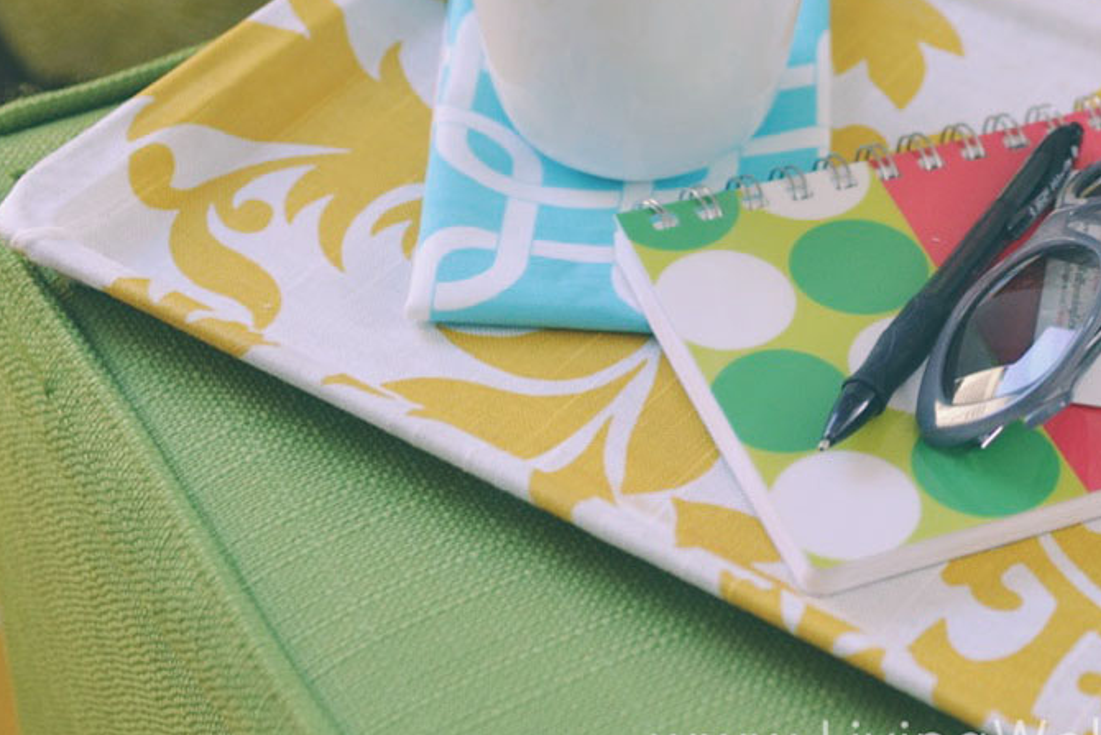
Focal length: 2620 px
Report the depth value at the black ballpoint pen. The depth is 57.5 cm.
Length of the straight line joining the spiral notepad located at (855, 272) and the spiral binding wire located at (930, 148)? 4.6 cm
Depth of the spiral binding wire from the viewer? It's 62.0 cm away.
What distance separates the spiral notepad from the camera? Depth: 58.8 cm.
